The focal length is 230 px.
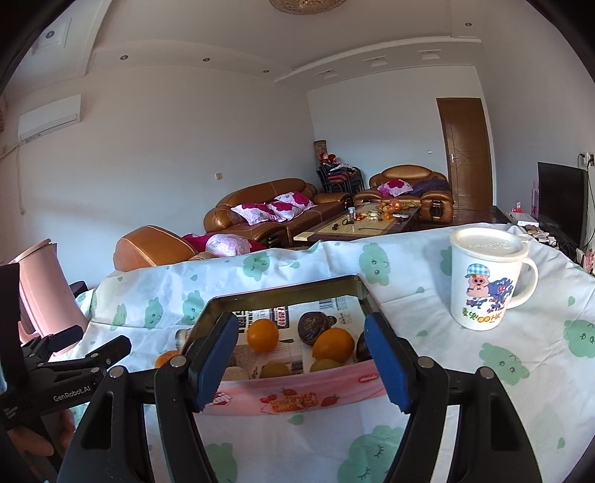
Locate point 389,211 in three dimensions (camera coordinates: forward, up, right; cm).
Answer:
(194.4, 40.2, 81.4)

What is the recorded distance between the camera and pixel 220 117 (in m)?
2.616

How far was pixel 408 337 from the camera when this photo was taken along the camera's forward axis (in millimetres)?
217

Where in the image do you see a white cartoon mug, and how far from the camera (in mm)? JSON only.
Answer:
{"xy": [485, 278], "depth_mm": 166}

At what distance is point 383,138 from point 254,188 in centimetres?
260.3

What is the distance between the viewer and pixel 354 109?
3.703 m

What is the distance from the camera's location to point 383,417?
0.139m

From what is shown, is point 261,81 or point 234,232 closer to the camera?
point 234,232

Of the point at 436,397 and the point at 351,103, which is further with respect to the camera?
the point at 351,103

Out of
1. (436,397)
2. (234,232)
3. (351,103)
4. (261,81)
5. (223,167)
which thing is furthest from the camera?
(351,103)

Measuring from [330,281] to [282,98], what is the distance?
14.442 feet

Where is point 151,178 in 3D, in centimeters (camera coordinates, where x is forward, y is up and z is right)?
(201.8, 85.6, -162.5)

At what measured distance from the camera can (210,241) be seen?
56.45 inches

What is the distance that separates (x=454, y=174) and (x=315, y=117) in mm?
2994

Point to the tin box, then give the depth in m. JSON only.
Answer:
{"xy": [298, 393], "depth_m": 0.152}

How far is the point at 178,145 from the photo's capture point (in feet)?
7.254

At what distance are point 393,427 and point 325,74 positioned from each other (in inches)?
185.03

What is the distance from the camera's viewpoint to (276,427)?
149 mm

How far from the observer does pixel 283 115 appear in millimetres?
3582
